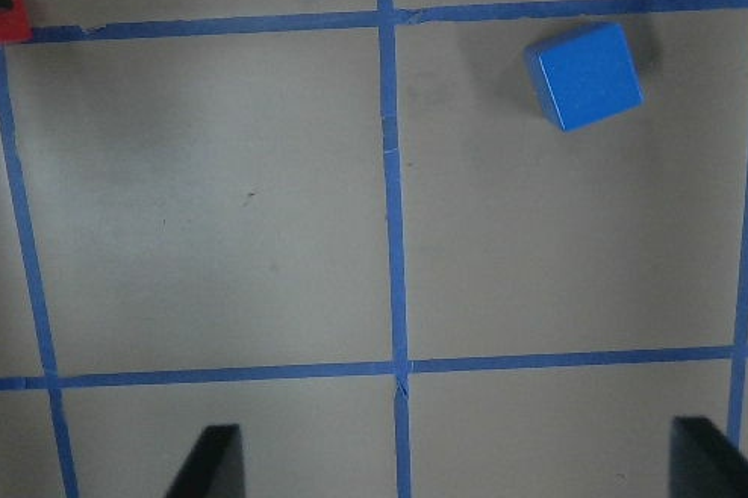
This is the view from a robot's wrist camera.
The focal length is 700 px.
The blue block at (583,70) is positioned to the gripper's right.
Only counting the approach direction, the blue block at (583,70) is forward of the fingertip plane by 25 cm.
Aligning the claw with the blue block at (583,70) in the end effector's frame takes 9 cm right and 9 cm up.
